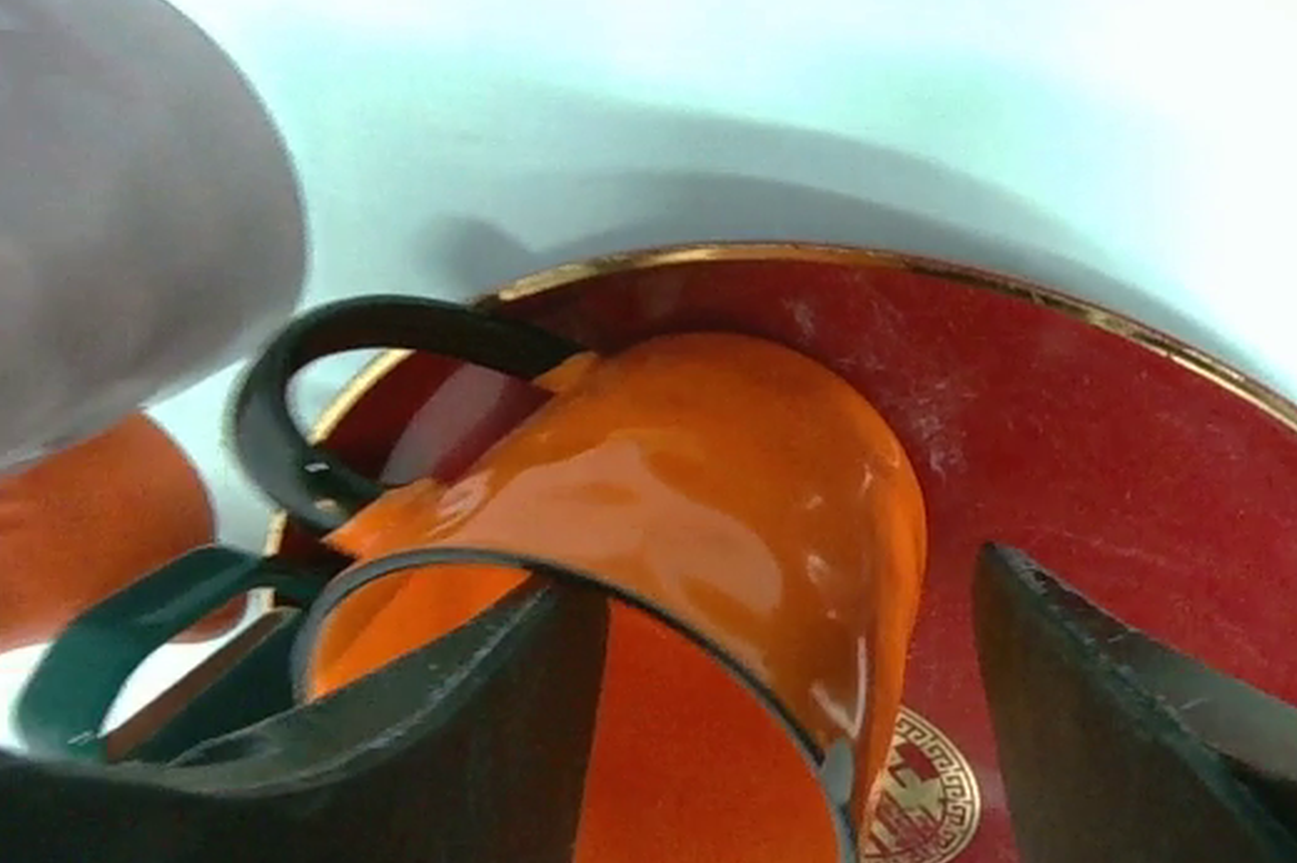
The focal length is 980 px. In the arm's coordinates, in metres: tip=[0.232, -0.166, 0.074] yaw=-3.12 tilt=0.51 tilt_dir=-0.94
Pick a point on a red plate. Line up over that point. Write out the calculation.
Red plate: pixel (1186, 500)
Where the gripper would land: (854, 454)
Gap right in the picture ≈ 0.061 m
Gap up in the picture ≈ -0.009 m
Picture right, in the arm's axes = (cos(yaw), sin(yaw)) = (cos(-3.12), sin(-3.12)) = (-1.000, -0.022)
Picture up, in the arm's axes = (-sin(yaw), cos(yaw)) = (0.022, -1.000)
Move = gap right × picture right + gap up × picture up = 0.061 × (-1.000, -0.022) + (-0.009) × (0.022, -1.000) = (-0.061, 0.008) m
Goal = tip + move = (0.232, -0.166) + (-0.061, 0.008) = (0.171, -0.158) m
Distance to move = √((-0.061)² + 0.008²) = 0.062 m
Lined up to begin with (within 0.02 m)? 0.062 ≥ 0.02, so no
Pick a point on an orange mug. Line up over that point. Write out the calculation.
Orange mug: pixel (714, 477)
Where the gripper would land: (854, 454)
Gap right in the picture ≈ -0.011 m
Gap up in the picture ≈ 0.015 m (measured parallel to the ground, though from here the point appears below the landing spot)
Picture right, in the arm's axes = (cos(yaw), sin(yaw)) = (cos(-3.12), sin(-3.12)) = (-1.000, -0.022)
Picture up, in the arm's axes = (-sin(yaw), cos(yaw)) = (0.022, -1.000)
Move = gap right × picture right + gap up × picture up = -0.011 × (-1.000, -0.022) + 0.015 × (0.022, -1.000) = (0.011, -0.015) m
Goal = tip + move = (0.232, -0.166) + (0.011, -0.015) = (0.243, -0.181) m
Distance to move = √(0.011² + (-0.015)²) = 0.019 m
Lined up to begin with (within 0.02 m)? 0.019 < 0.02, so yes
